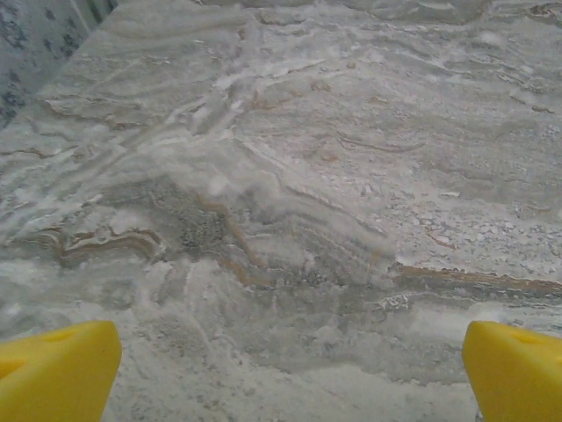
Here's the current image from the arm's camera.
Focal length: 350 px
how far away is the spot at <46, 316> from the camera in this shot
Answer:
Roughly 15.6 centimeters.
how far away is the spot at <86, 378> from the camera in this shot
Answer:
Roughly 8.0 centimeters.
how far away is the spot at <162, 39> from the camera in this shot
Answer:
Roughly 32.0 centimeters.
